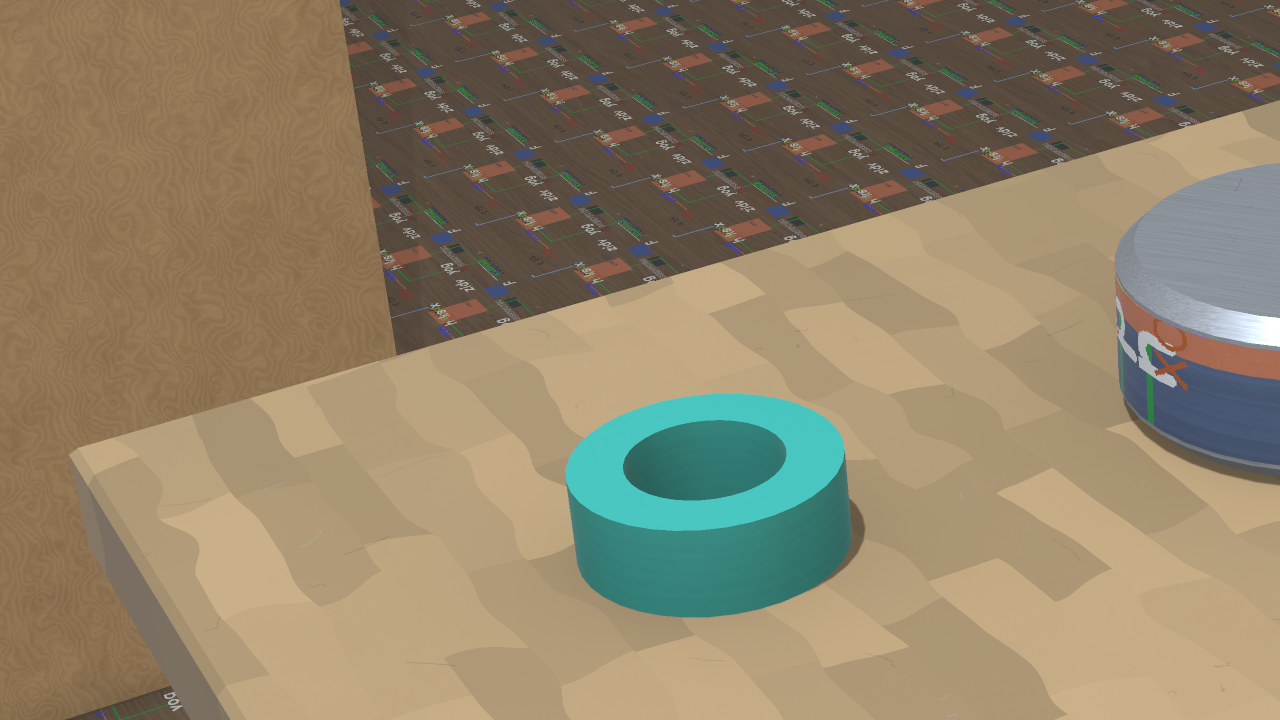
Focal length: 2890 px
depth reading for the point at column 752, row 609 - 54.7 cm
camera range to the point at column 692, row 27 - 351.8 cm
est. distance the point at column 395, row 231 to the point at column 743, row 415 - 250.4 cm
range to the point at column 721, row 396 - 58.5 cm
